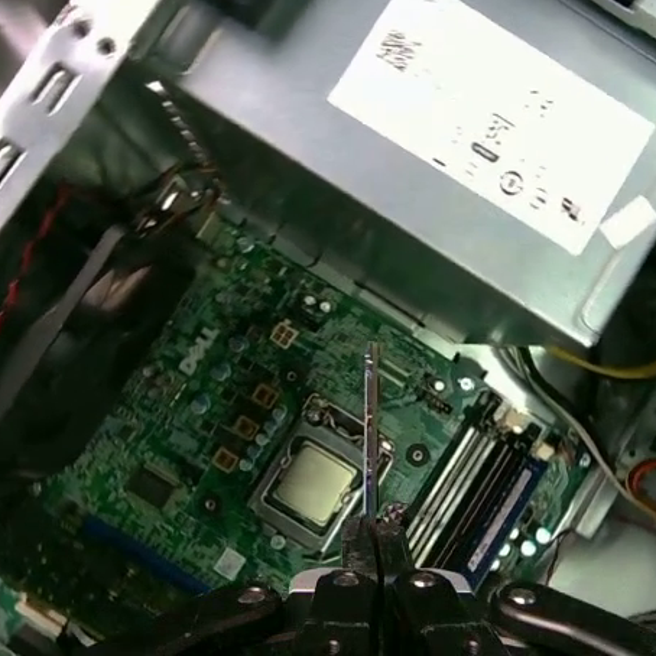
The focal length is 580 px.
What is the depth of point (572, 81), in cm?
15.3
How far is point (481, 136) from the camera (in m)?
0.152
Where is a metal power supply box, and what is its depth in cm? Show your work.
Pixel: (460, 136)
Endpoints: (263, 23), (650, 243)
Size in pixels = √((650 - 263)² + (243 - 23)²) = 445 px
True size ≈ 11.8 cm
Distance = focal length × true size / size in pixels = 580 × 11.8 / 445 = 15.4 cm
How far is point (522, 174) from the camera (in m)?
0.152
